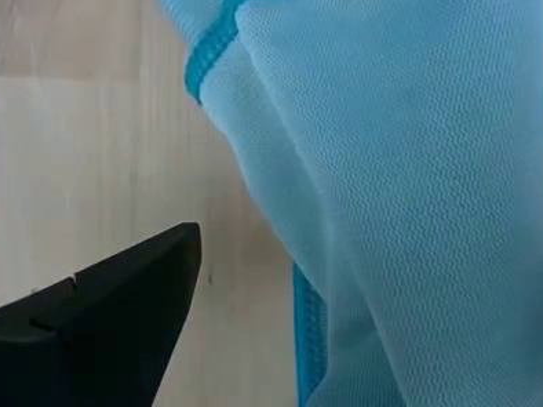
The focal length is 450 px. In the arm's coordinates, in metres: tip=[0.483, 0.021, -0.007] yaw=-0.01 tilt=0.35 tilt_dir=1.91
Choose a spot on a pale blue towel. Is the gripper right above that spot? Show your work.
Pale blue towel: pixel (398, 159)
Spot straight below the gripper: (360, 240)
Gap right in the picture ~ 0.008 m
Gap up in the picture ~ 0.020 m
Picture right, in the arm's axes = (cos(yaw), sin(yaw)) = (cos(-0.01), sin(-0.01)) = (1.000, -0.010)
Picture up, in the arm's axes = (-sin(yaw), cos(yaw)) = (0.010, 1.000)
Move = gap right * picture right + gap up * picture up = 0.008 * (1.000, -0.010) + 0.020 * (0.010, 1.000) = (0.008, 0.020) m
Target = tip + move = (0.483, 0.021) + (0.008, 0.020) = (0.491, 0.041) m
Distance to move = sqrt(0.008**2 + 0.020**2) = 0.022 m
Lined up (within 0.02 m)? 0.022 >= 0.02, so no
